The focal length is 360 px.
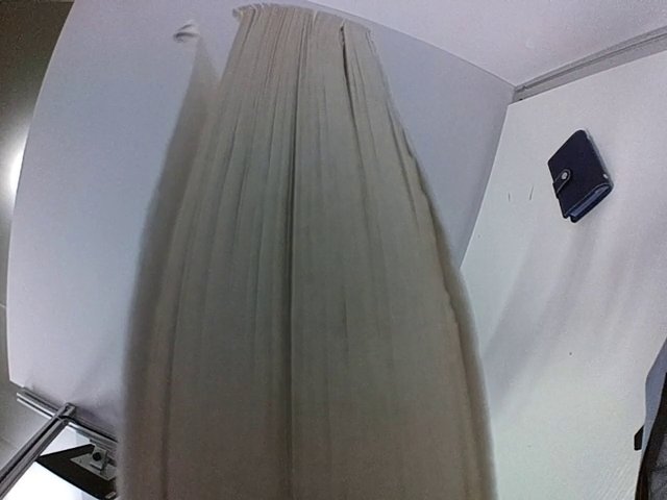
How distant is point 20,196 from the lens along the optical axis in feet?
1.946

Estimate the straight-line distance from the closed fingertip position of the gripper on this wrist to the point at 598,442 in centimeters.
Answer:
32.2

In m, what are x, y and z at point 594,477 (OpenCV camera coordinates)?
(0.251, 0.212, 0.223)

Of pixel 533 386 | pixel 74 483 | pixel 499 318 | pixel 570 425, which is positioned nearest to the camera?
pixel 570 425

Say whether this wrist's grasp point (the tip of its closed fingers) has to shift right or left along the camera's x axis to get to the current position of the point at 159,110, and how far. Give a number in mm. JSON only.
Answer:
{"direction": "left", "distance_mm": 313}

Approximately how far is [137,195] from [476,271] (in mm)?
641

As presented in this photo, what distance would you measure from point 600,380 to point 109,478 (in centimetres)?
98.9

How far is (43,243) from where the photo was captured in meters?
0.616

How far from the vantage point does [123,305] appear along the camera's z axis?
651 mm

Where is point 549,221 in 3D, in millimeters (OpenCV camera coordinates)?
(308, -41, 428)

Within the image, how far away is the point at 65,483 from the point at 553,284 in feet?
3.370

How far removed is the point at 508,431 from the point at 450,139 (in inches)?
20.46

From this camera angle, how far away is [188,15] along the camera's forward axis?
1.836 feet

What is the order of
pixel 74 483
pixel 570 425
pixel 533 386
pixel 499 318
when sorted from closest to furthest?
pixel 570 425
pixel 533 386
pixel 499 318
pixel 74 483

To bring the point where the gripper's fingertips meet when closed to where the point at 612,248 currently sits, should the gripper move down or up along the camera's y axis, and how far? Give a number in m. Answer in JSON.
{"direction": "up", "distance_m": 0.054}

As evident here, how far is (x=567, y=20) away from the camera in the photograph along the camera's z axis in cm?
35.0

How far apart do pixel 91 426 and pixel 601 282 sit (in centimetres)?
106.1

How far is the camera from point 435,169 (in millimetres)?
651

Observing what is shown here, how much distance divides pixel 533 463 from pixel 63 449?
1016 mm

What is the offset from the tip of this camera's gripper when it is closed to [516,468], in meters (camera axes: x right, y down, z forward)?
(0.222, 0.205, 0.235)

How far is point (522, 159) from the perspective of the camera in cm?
52.9

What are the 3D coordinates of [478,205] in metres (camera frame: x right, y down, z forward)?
(0.294, -0.087, 0.646)

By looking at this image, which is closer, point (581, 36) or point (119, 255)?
point (581, 36)

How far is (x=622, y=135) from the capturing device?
309 mm

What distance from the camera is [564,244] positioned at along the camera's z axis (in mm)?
386

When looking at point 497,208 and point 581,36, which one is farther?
point 497,208

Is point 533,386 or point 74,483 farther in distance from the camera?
point 74,483
